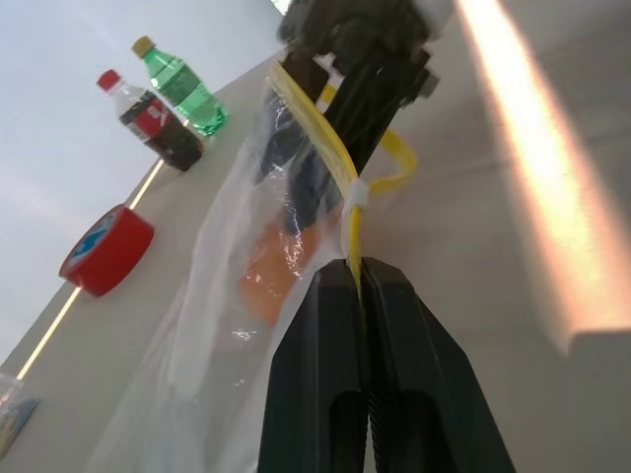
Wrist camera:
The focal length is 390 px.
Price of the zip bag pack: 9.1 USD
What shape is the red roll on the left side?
Round, like a short cylinder
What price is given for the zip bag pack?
9.1 USD
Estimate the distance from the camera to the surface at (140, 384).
11.5 inches
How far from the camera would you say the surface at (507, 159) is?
7.9 inches
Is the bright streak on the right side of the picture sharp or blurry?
The bright streak on the right looks blurry.
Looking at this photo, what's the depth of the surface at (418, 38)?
6.0 inches
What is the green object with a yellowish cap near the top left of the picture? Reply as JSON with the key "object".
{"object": "bottle"}
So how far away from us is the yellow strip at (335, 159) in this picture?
5.2 inches
